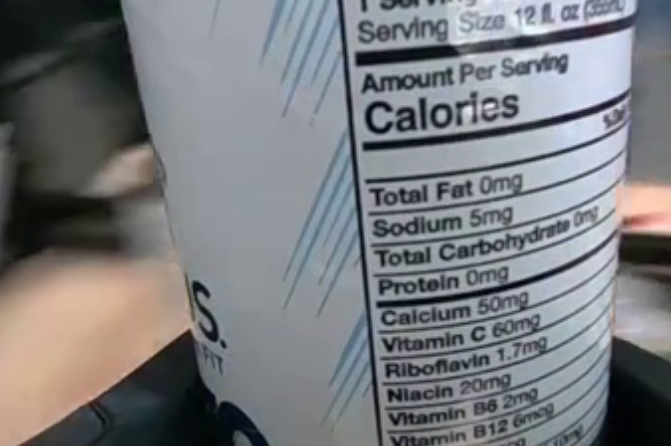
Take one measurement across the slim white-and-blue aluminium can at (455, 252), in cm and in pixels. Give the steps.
Physical span ≈ 4.8 cm
Edge pixels: (180, 252), (616, 252)
Span in the image = 616 - 180 = 436 px
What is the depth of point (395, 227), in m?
0.059
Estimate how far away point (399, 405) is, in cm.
6.6
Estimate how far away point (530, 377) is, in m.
0.069
